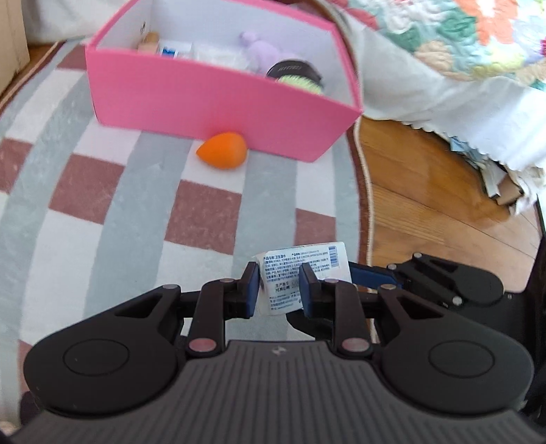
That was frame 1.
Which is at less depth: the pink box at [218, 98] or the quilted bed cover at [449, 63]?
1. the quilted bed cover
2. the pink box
2
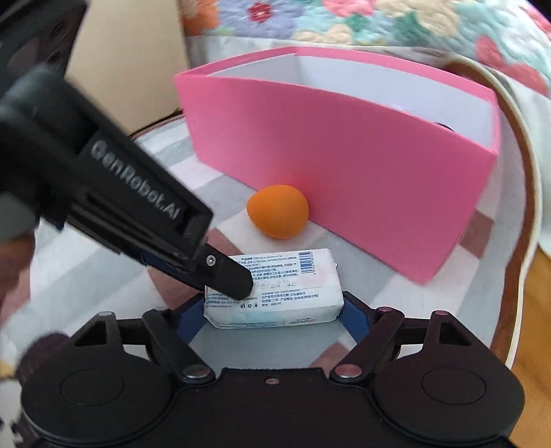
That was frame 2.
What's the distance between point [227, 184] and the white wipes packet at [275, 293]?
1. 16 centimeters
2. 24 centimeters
1
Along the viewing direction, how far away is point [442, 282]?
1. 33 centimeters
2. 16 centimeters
2
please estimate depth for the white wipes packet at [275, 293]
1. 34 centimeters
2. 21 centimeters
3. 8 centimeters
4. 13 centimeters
4
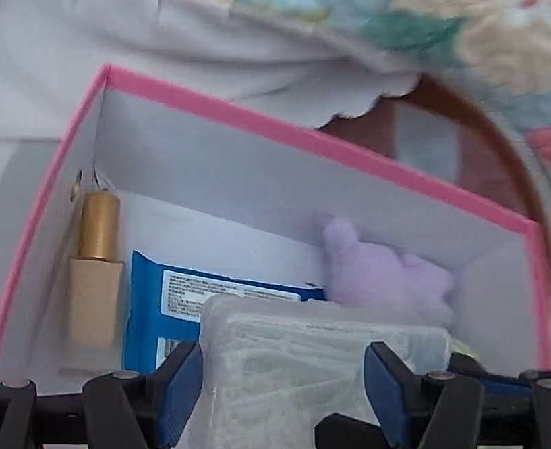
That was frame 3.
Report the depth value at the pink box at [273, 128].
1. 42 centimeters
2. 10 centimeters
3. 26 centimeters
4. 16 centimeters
3
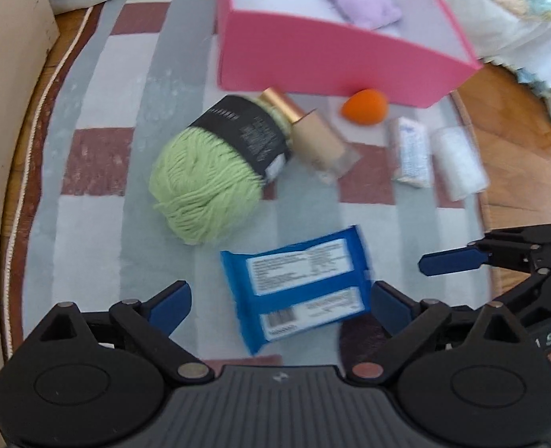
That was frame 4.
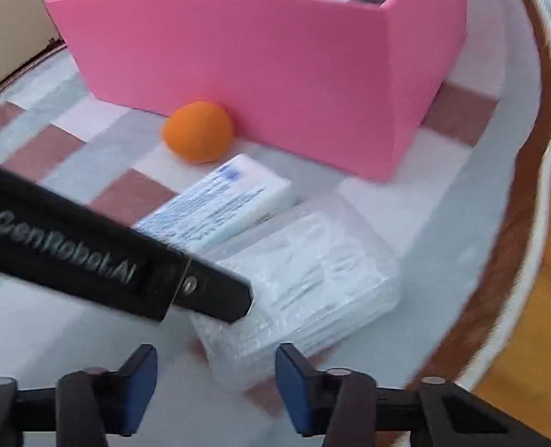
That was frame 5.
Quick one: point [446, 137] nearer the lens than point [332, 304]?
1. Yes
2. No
2
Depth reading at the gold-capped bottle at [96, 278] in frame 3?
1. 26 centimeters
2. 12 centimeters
1
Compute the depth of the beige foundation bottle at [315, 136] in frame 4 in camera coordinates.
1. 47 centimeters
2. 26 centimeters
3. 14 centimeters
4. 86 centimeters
2
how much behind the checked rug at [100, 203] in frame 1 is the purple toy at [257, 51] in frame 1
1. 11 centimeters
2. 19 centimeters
1
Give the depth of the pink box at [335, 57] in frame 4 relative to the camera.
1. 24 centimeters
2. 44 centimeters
1
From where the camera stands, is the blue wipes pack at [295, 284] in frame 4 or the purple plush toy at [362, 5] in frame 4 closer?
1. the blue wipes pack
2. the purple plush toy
1
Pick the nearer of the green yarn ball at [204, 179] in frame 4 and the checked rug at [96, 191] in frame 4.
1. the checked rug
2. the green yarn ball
2
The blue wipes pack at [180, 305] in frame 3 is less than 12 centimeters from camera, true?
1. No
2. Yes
1
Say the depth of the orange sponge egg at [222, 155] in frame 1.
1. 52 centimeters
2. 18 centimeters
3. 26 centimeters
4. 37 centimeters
3
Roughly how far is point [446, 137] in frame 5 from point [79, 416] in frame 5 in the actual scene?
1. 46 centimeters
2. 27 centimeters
2
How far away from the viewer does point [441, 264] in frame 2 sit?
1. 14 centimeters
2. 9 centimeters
1
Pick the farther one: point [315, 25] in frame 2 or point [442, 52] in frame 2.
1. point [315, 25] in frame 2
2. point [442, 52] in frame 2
1
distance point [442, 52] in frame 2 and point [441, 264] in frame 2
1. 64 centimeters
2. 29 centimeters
2
